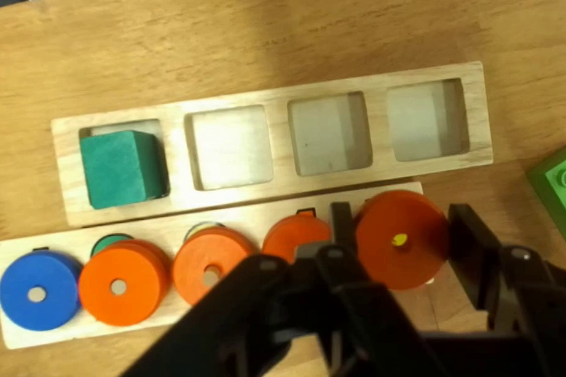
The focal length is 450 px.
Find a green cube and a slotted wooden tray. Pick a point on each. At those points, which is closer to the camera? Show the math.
Green cube: pixel (117, 168), depth ≈ 19.5 cm
Slotted wooden tray: pixel (279, 135), depth ≈ 22.3 cm
Depths: 19.5 < 22.3
Closer to the camera: green cube
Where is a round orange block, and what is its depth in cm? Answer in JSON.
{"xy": [402, 266], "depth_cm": 15.4}
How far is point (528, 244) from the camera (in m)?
0.245
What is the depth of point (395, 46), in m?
0.238
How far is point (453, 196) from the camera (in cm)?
24.1
